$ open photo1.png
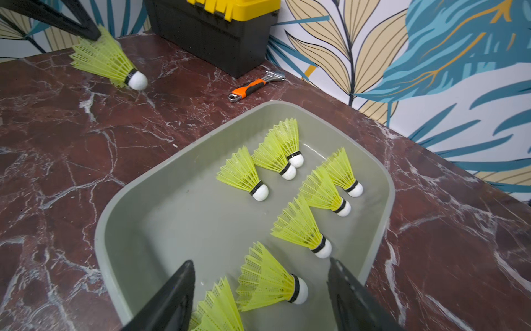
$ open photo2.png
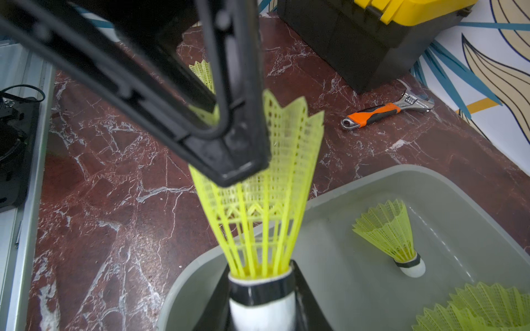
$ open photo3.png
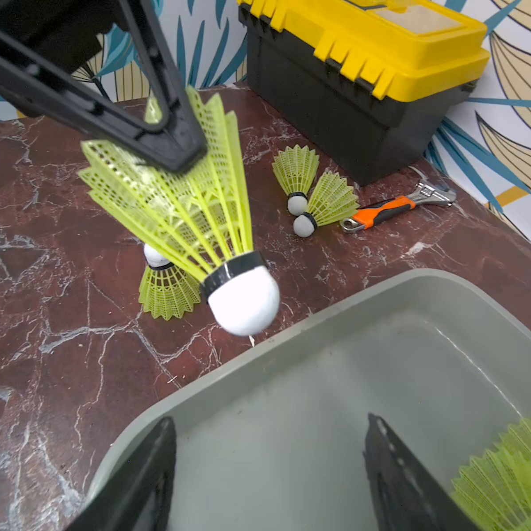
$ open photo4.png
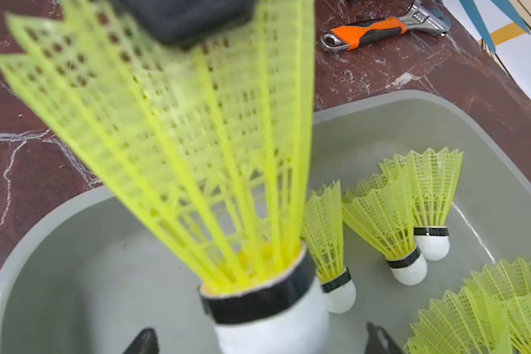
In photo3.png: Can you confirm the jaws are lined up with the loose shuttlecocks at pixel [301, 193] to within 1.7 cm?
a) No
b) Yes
a
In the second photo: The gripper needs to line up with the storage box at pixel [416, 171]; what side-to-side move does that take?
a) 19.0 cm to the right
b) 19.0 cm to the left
a
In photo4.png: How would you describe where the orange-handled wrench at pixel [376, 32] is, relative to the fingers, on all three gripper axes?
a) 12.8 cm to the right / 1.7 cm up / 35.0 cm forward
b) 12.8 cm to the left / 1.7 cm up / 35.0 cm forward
a
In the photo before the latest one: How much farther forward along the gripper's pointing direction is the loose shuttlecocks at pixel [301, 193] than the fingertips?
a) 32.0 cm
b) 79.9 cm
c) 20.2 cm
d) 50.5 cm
a
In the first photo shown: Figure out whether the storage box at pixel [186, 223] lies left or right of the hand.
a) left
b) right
a
